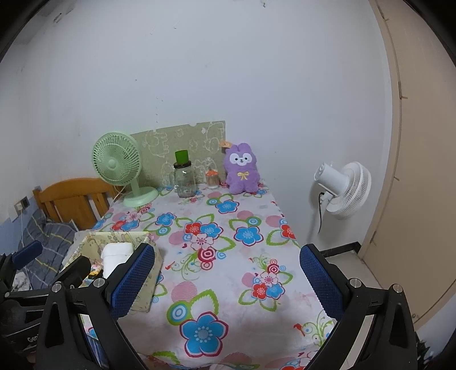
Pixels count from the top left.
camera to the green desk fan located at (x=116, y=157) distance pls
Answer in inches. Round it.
Close to 20 inches.

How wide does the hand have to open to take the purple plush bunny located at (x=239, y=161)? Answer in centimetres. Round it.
Somewhere near 12 centimetres.

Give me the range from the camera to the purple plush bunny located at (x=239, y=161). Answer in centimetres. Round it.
It's roughly 69 centimetres from the lens.

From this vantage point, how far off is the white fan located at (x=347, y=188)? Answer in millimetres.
About 633 millimetres.

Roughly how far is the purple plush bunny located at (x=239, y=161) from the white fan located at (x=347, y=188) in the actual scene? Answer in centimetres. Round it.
I'd say 49 centimetres.

